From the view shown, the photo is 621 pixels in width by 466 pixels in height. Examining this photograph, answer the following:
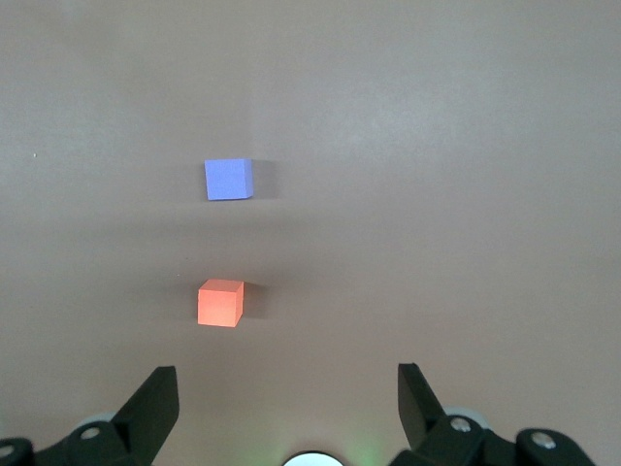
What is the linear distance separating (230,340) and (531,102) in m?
0.641

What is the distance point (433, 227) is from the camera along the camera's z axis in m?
0.628

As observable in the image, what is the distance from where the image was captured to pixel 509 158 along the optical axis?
0.601 metres

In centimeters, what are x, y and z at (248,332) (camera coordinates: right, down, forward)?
(-11.6, 17.7, 67.9)

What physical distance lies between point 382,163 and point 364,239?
0.129 metres

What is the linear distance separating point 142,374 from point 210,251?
280 millimetres

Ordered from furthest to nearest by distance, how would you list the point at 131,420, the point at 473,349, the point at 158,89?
the point at 473,349 > the point at 158,89 > the point at 131,420

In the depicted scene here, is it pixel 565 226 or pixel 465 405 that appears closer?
pixel 565 226

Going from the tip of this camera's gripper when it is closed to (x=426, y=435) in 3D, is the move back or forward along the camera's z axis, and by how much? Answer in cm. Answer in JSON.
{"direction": "back", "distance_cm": 5.2}

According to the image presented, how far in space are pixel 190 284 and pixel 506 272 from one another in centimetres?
54.8

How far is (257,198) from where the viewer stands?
24.77 inches

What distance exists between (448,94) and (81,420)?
898 mm

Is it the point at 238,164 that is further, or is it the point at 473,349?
the point at 473,349

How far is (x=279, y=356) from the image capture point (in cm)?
68.6

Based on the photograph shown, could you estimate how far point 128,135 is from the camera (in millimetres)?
615

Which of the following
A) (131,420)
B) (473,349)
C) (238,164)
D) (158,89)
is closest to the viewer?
(131,420)

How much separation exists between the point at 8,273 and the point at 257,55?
1.928 feet

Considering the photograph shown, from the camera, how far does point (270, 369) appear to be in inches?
27.24

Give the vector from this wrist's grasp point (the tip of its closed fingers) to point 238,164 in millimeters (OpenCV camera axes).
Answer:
(-101, -164, 398)

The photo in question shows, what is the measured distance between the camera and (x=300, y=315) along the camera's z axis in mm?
668

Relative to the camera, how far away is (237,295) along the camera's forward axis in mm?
612

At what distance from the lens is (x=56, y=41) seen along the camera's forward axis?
58.9 centimetres

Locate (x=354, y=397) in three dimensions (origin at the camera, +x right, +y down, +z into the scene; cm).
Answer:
(7.8, 30.4, 69.7)

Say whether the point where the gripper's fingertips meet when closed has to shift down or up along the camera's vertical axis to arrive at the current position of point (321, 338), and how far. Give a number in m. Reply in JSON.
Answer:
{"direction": "down", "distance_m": 0.127}

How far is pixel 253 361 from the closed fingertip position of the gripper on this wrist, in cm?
56.3

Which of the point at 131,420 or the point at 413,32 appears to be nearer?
the point at 131,420

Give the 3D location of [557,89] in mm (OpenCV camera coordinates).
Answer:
(379, -225, 577)
